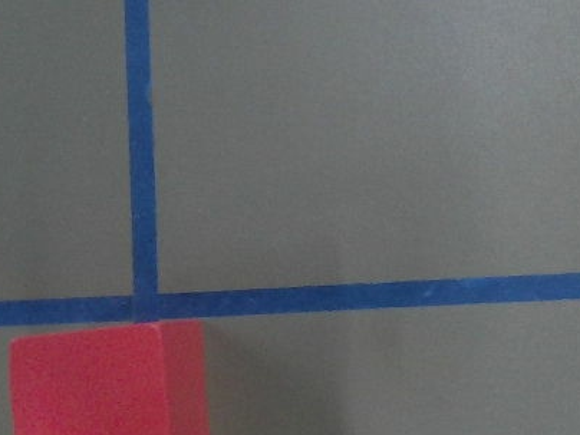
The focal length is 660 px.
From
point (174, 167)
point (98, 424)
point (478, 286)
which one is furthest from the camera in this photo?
point (174, 167)

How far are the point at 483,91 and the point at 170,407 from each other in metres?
0.164

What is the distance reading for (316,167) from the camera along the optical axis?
26.1cm

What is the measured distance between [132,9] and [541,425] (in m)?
0.230

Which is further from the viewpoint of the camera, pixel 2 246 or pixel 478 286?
pixel 2 246

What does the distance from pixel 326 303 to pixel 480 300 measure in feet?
0.192

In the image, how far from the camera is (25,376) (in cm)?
21.4

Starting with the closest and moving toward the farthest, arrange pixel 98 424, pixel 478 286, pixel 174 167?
1. pixel 98 424
2. pixel 478 286
3. pixel 174 167

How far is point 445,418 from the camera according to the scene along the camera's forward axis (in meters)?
0.244

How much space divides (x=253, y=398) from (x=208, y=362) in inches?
0.87

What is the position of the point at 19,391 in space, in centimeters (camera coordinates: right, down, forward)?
(-8.6, 5.5, 21.4)

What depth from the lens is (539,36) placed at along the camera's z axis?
0.841 ft

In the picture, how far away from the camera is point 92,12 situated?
0.280 metres

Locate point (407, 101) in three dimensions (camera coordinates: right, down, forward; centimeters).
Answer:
(4.6, -4.6, 26.0)

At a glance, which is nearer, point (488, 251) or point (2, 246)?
point (488, 251)

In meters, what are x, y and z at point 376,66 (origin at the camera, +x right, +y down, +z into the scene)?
(0.034, -0.060, 0.263)

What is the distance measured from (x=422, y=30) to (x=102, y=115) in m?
0.133

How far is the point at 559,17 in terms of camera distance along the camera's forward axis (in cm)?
25.6

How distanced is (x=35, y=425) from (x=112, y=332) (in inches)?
1.50

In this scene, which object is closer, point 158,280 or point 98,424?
point 98,424

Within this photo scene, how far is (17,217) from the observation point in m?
0.273

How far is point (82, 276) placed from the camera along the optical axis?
0.267 metres

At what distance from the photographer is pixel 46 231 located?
0.271 metres
